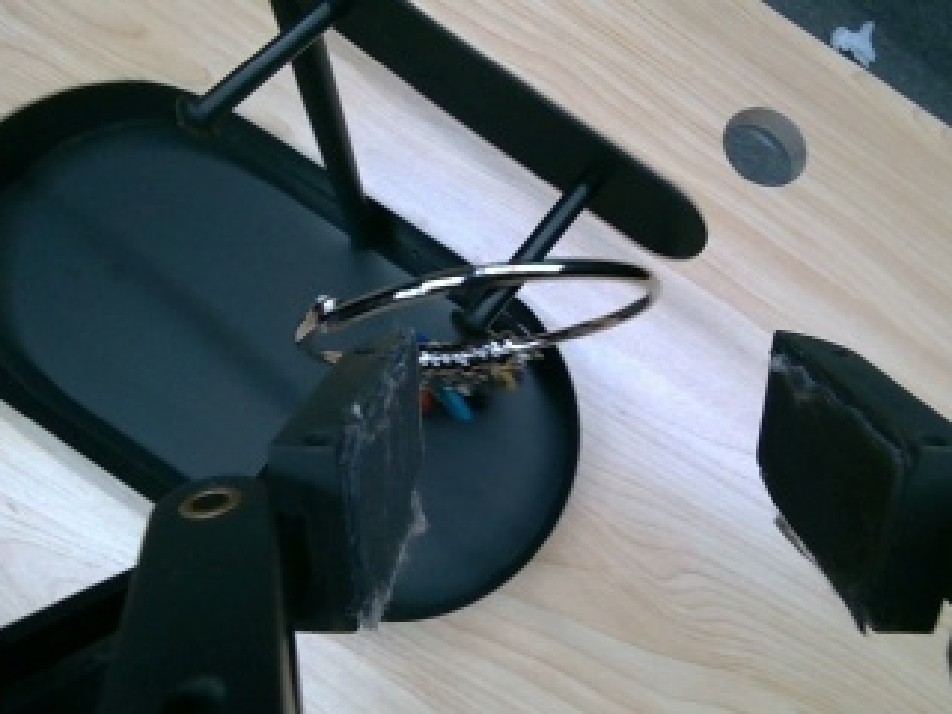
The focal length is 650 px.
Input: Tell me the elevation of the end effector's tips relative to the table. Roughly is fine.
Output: The tips are 20 cm up.
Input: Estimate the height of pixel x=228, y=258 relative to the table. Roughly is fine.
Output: It's 0 cm up.
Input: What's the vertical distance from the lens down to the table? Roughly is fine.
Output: The camera is at 31 cm.
